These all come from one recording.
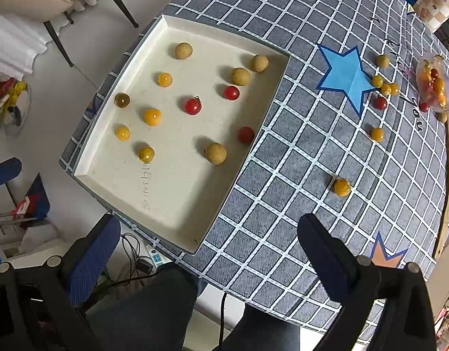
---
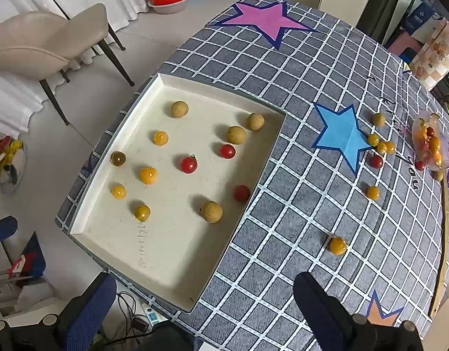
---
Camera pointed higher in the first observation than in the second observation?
No
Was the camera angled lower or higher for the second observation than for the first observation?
Higher
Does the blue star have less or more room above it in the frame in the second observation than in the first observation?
More
